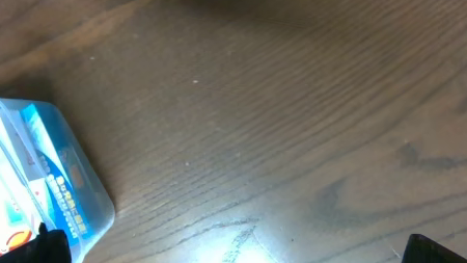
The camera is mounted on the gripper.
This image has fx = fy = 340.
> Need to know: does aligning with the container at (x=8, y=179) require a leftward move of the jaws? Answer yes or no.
yes
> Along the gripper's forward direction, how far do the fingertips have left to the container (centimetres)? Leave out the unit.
10.4
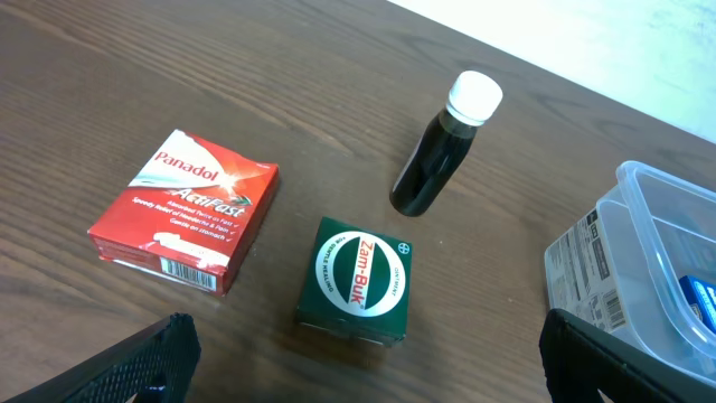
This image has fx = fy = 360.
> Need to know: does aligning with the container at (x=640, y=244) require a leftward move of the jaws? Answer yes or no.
no
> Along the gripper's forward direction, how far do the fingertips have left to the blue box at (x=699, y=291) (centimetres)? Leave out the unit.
15.4
